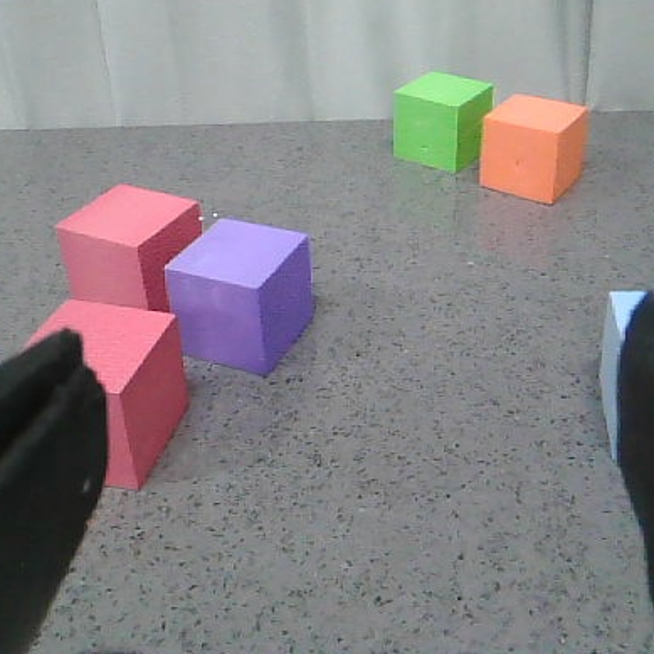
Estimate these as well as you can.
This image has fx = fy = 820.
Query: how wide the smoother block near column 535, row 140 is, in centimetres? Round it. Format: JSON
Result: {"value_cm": 8}
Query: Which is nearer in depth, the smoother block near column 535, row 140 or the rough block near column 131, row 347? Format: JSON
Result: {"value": "rough block"}
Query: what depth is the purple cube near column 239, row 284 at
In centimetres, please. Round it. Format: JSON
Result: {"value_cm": 44}
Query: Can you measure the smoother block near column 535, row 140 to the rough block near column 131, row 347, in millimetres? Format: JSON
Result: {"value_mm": 342}
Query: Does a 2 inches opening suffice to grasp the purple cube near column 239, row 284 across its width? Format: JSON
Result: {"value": false}
